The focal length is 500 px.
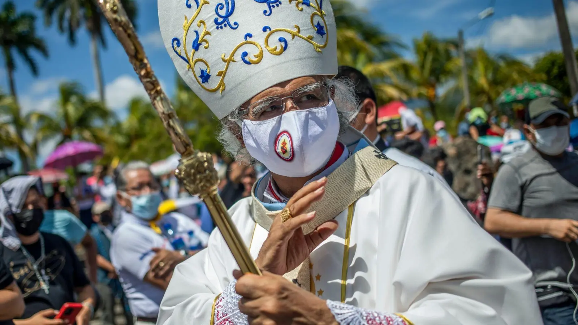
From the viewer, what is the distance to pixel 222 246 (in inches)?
83.3

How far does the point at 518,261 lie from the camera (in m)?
1.61

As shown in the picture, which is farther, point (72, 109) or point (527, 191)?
point (72, 109)

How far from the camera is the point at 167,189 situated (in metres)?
13.1

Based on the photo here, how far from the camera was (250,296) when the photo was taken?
55.1 inches

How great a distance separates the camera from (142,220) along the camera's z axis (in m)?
4.43

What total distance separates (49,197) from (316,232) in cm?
759

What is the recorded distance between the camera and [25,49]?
111 ft

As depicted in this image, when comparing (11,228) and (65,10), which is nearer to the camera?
(11,228)

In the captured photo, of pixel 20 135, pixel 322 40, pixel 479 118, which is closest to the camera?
pixel 322 40

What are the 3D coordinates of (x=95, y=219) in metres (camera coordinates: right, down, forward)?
(-3.12, 0.93, 8.02)

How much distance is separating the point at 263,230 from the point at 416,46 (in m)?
28.4

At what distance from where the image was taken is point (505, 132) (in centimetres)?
811

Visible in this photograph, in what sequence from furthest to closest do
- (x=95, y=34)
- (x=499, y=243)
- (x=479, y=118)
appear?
(x=95, y=34) → (x=479, y=118) → (x=499, y=243)

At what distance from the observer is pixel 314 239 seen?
170 centimetres

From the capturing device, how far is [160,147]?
26.8 m

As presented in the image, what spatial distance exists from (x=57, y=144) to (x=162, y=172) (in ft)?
69.9

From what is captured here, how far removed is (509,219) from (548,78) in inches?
299

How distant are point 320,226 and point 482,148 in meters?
3.38

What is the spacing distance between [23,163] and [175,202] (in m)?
25.9

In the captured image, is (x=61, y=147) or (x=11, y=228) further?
(x=61, y=147)

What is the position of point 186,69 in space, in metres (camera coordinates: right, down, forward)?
(-0.41, -0.37, 2.00)

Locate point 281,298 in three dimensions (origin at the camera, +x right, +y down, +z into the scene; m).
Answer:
(-0.02, 0.38, 1.38)
